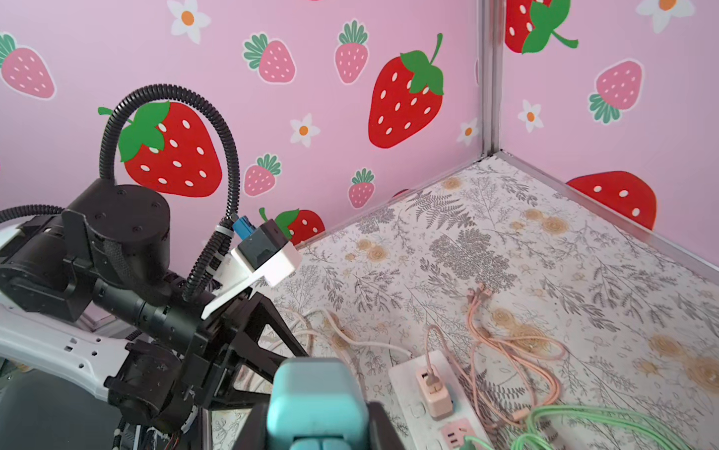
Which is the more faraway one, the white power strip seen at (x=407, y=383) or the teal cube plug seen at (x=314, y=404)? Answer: the white power strip
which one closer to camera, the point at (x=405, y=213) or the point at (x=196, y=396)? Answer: the point at (x=196, y=396)
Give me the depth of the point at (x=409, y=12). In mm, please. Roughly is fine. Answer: 641 millimetres
